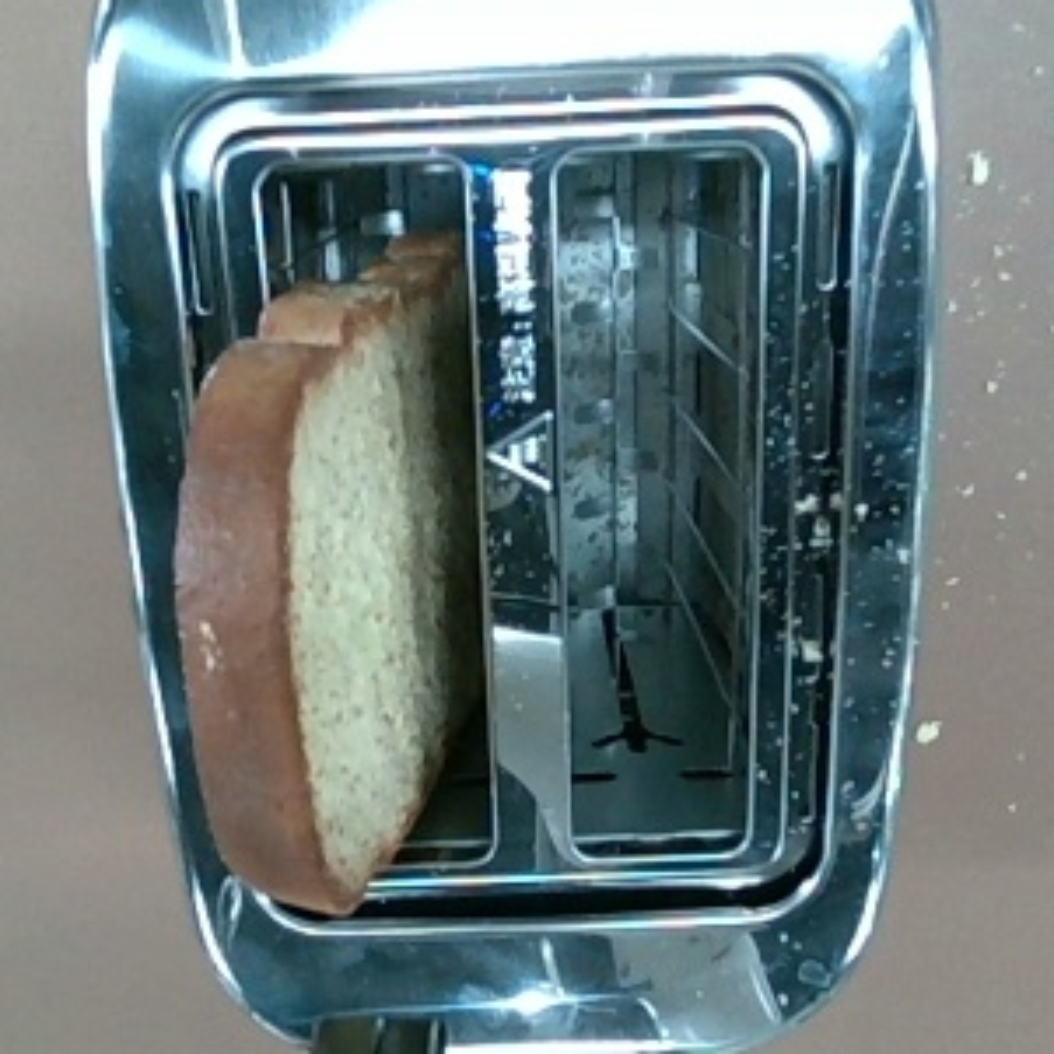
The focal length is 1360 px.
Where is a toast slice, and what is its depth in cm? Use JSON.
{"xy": [323, 569], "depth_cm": 22.0}
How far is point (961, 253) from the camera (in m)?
0.413
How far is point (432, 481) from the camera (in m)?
0.255
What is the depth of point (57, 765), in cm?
47.4
